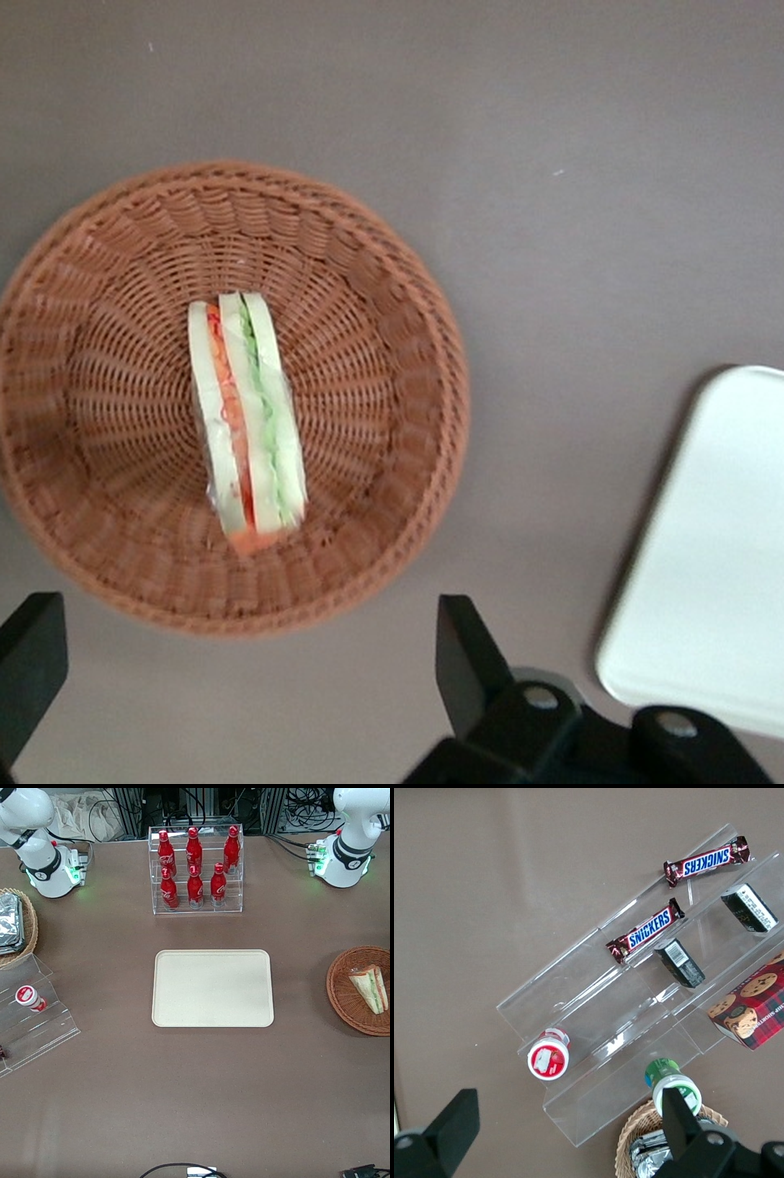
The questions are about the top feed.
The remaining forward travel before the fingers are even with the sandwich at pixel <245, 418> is 18.1 cm.
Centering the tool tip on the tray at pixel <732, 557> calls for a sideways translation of 32.5 cm right.
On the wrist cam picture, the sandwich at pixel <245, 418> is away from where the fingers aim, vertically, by 1.3 cm up.
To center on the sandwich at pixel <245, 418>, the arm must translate left.
